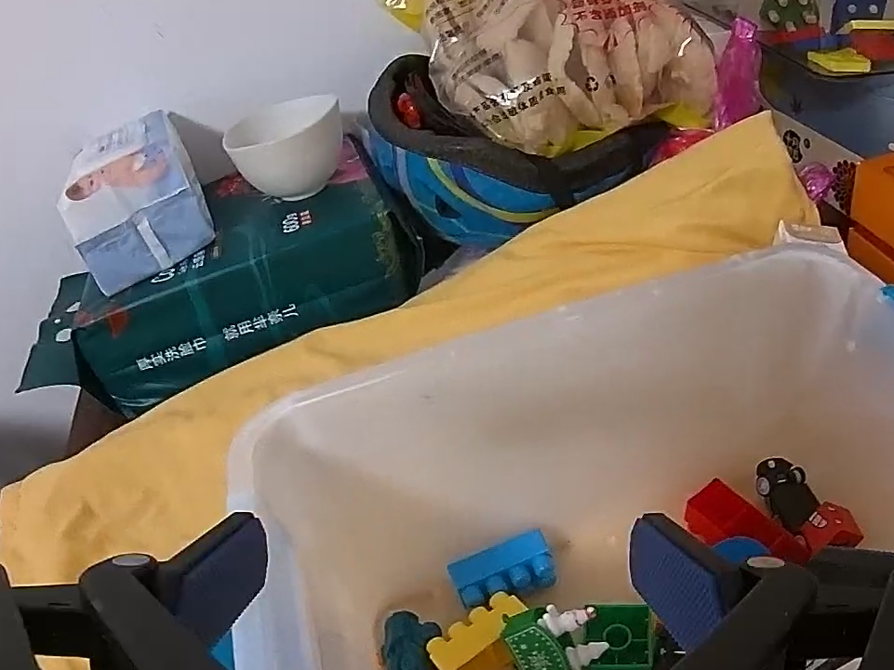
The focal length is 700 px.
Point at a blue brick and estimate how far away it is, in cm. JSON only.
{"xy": [502, 568], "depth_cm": 31.7}
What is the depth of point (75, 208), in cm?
44.0
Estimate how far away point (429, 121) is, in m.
0.51
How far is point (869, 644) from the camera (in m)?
0.07
